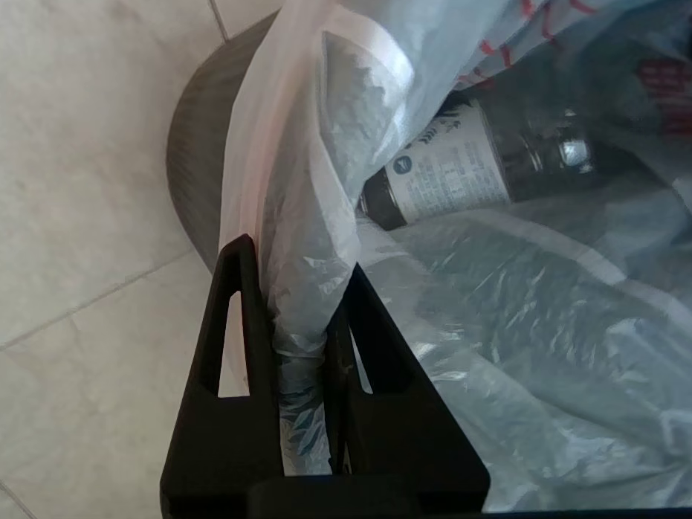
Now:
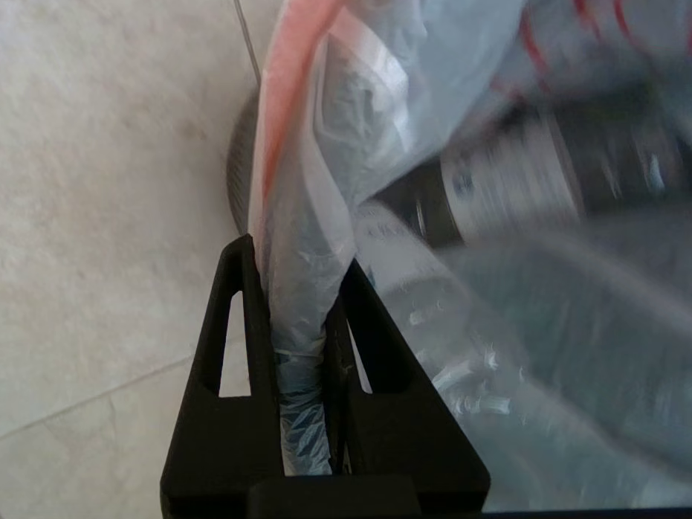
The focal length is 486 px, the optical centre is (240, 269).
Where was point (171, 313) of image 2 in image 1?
[125, 221]
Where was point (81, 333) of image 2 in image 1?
[30, 250]
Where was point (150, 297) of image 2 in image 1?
[101, 205]
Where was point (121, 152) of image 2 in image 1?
[46, 42]
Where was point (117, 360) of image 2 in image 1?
[73, 277]
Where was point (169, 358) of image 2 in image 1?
[130, 271]
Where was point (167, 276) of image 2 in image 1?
[116, 181]
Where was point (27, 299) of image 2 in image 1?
out of view
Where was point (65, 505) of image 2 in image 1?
[41, 434]
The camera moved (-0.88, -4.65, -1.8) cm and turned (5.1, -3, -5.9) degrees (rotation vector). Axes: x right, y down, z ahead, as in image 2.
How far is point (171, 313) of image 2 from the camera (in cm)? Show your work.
In image 1: (125, 221)
Lens distortion: small
With the camera's turn undone = (125, 221) rotated by (-5.1, 3, 5.9) degrees = (155, 255)
Parallax in y = 255 - 313 = -58 px
Pixels from centre = 255 - 269 = -14 px
Depth = (focal length * move down - pixels from centre * move ahead) / parallax = (486 * (-4.65) - (-14) * (-1.8)) / (-58) = (-2259.9 - 25.2) / (-58) = -2285.1 / (-58) = 39.4 cm
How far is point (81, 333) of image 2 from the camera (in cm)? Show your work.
In image 1: (30, 250)
Lens distortion: small
With the camera's turn undone = (30, 250) rotated by (-5.1, 3, 5.9) degrees = (61, 273)
Parallax in y = 273 - 333 = -60 px
Pixels from centre = 273 - 269 = 4 px
Depth = (focal length * move down - pixels from centre * move ahead) / parallax = (486 * (-4.65) - 4 * (-1.8)) / (-60) = (-2259.9 - (-7.2)) / (-60) = -2252.7 / (-60) = 37.5 cm
